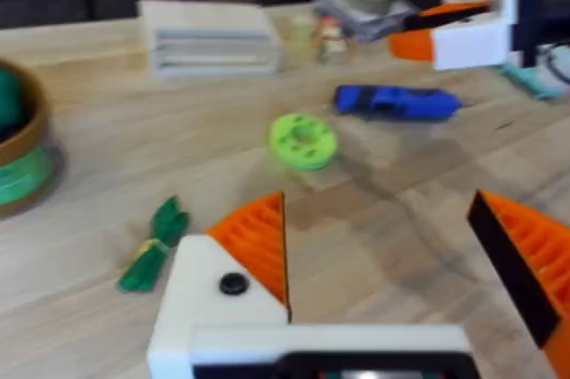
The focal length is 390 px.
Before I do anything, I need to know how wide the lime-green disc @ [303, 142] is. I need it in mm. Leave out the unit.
90
